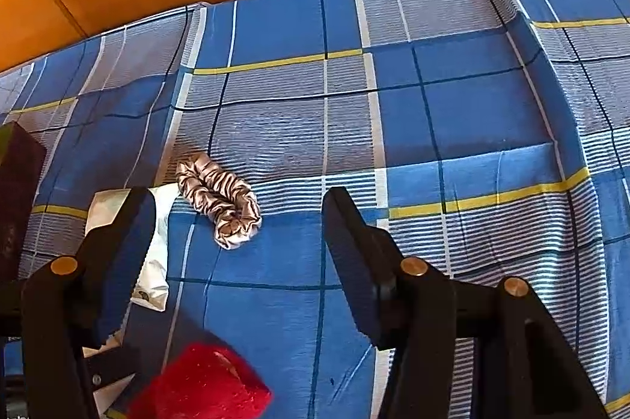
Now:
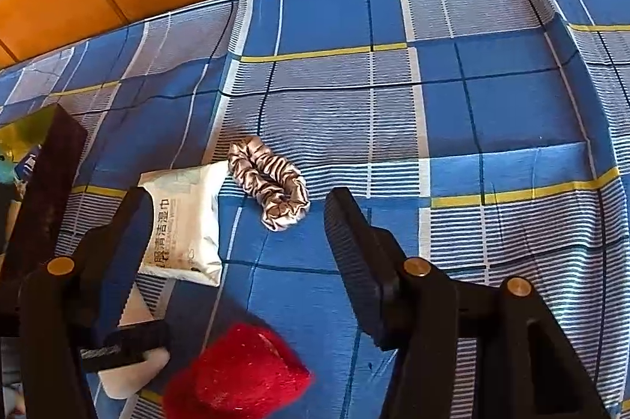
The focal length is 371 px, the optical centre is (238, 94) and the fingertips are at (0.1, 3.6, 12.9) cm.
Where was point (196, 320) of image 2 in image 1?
[151, 342]
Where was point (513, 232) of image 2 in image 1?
[477, 240]
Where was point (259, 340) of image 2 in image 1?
[216, 358]
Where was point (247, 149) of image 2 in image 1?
[195, 168]
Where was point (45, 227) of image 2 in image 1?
[7, 247]
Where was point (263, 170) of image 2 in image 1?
[213, 187]
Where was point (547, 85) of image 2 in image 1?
[510, 86]
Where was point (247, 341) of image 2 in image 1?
[203, 360]
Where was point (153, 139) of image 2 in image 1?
[108, 157]
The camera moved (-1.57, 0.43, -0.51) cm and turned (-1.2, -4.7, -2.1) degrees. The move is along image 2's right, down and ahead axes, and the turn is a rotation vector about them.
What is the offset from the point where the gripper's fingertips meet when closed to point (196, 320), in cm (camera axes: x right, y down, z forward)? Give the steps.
In image 1: (151, 342)
Lens distortion: too large to triangulate
Depth ≈ 21.2 cm
Right of the camera ≈ -2.8 cm
Down from the camera ≈ 15.0 cm
From the fingertips = (right, down, depth) - fingertips = (-2.8, 15.0, 21.2) - (0.1, 3.6, 12.9) = (-2.9, 11.4, 8.3) cm
Is that point where the fingertips would close? no
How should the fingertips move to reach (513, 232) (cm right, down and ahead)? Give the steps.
In image 1: (477, 240)
Lens distortion: too large to triangulate
Depth ≈ 16.9 cm
Right of the camera ≈ 16.8 cm
Down from the camera ≈ 8.5 cm
From the fingertips = (right, down, depth) - fingertips = (16.8, 8.5, 16.9) - (0.1, 3.6, 12.9) = (16.7, 4.9, 4.0) cm
Is that point where the fingertips would close? no
